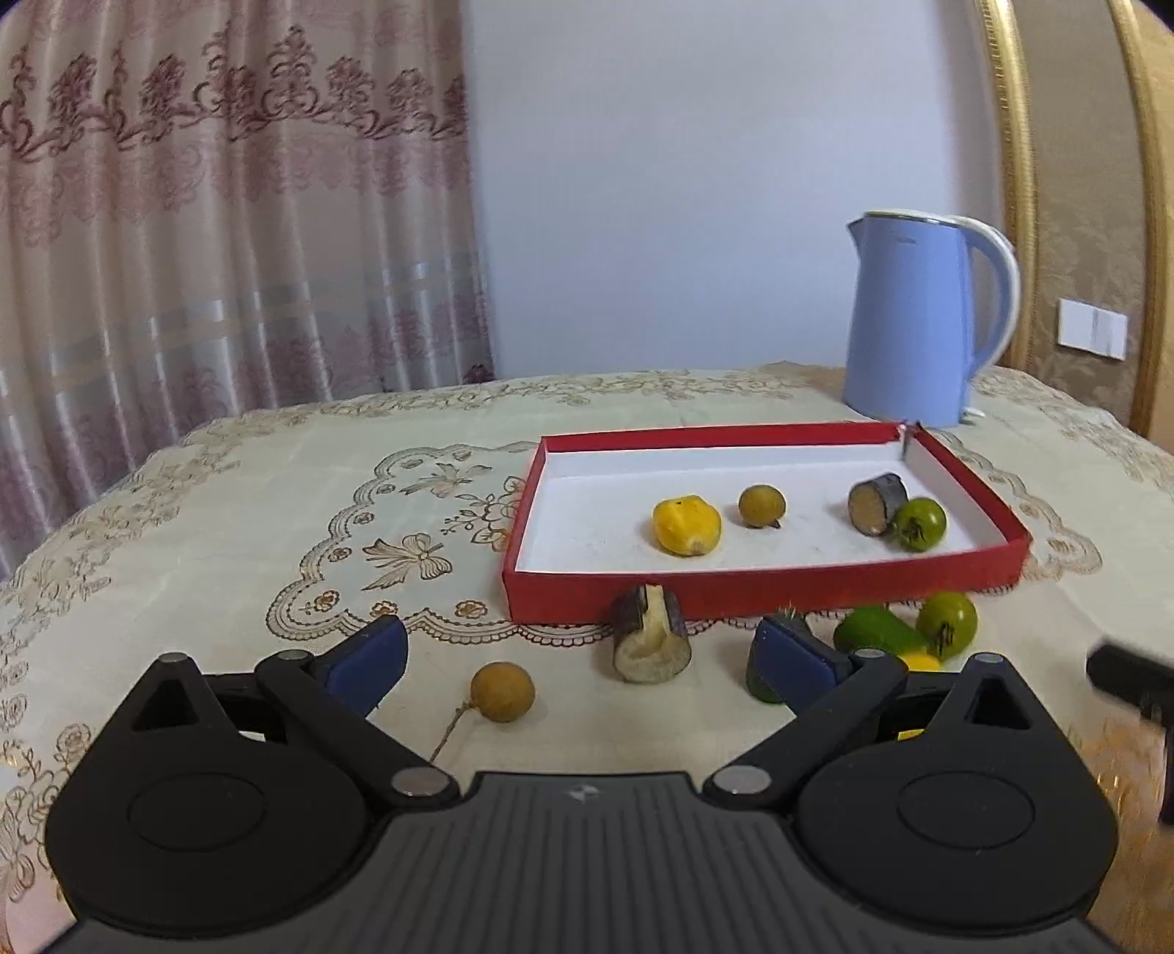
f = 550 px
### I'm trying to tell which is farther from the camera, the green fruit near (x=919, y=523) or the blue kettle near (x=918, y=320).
The more distant is the blue kettle.

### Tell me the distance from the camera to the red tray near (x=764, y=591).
The red tray near (x=764, y=591) sits about 264 mm away.

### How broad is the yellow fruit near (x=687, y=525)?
It measures about 44 mm.

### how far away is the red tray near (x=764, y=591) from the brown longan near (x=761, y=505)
About 90 mm apart.

